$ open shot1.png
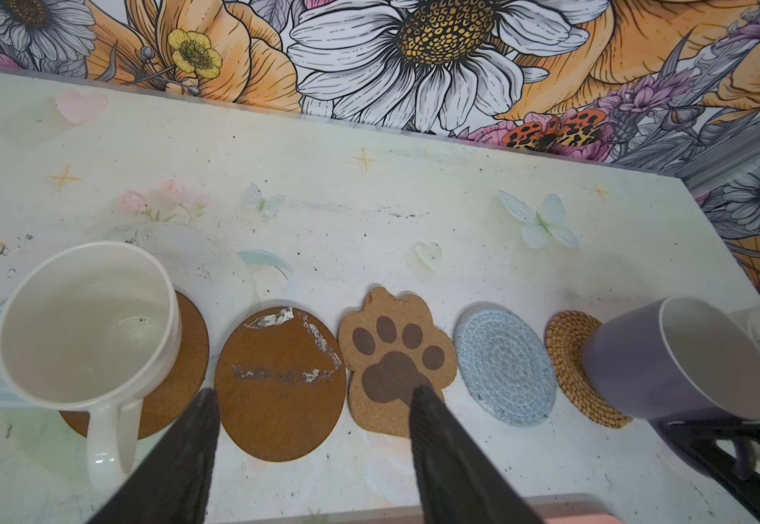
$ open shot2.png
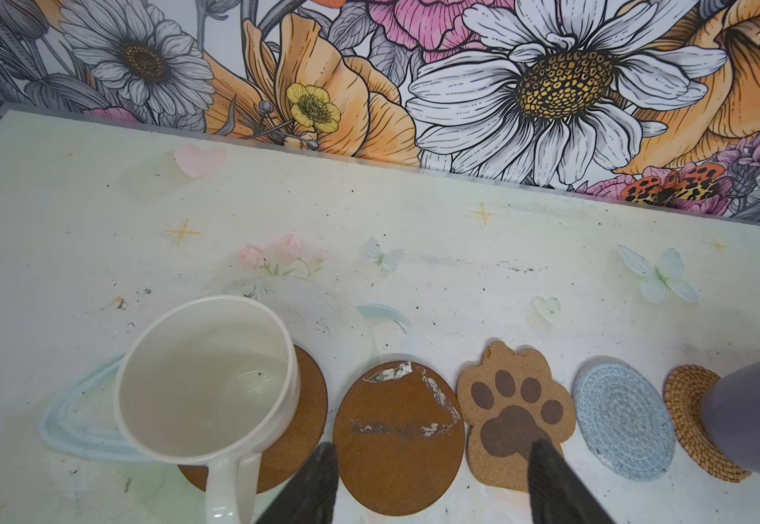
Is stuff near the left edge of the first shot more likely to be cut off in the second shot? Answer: no
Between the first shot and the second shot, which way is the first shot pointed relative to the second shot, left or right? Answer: right
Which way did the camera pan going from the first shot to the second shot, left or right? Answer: left
